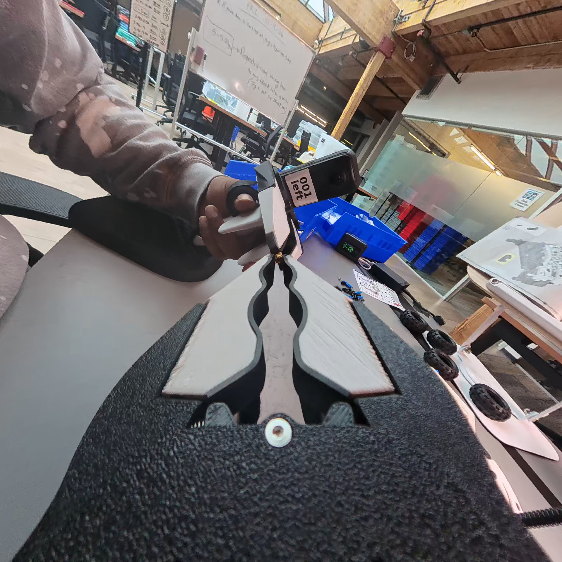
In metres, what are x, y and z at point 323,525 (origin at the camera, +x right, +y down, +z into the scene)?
(0.007, 0.041, 0.040)

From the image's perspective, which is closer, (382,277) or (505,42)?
(382,277)

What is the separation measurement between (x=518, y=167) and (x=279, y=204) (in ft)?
17.019

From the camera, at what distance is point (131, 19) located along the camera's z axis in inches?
61.06

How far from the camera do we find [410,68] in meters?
4.508

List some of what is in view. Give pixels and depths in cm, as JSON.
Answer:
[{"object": "sticker sheet", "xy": [377, 290], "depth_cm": 58.8}, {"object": "instruction booklet", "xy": [523, 255], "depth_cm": 41.6}, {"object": "white panel", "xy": [517, 431], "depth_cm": 37.4}]

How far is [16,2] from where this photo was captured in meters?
0.204

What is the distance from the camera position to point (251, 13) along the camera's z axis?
69.94 inches

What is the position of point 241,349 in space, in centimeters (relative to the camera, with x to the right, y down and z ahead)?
(-1.3, 2.2, 7.6)

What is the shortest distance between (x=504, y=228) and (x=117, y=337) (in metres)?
0.664

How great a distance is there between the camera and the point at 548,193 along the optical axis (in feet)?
10.216

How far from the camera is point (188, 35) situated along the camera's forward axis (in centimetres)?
177.6

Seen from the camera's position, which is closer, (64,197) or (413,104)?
(64,197)

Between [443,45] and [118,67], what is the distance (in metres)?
5.659

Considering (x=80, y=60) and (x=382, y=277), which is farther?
(x=382, y=277)

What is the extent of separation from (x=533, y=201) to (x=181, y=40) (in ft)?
17.861

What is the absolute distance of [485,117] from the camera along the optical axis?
12.060ft

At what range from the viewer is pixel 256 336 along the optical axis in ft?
0.264
